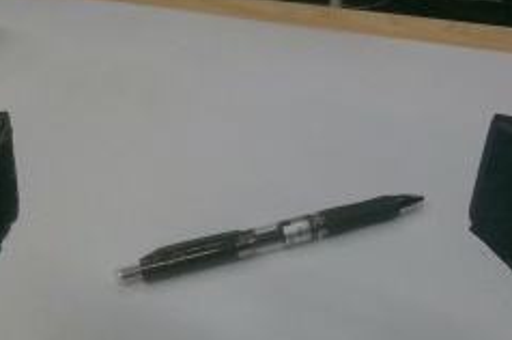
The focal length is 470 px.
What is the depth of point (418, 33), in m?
0.425
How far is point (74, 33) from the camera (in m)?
0.425
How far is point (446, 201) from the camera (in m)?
0.232
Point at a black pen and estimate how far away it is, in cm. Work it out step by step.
Pixel: (269, 237)
Edge pixels: (118, 274), (422, 197)
Size in the image = √((422 − 118)² + (274 − 197)²) = 314 px
Real size ≈ 14.7 cm
Depth = focal length × real size / size in the image = 470 × 14.7 / 314 = 22.0 cm
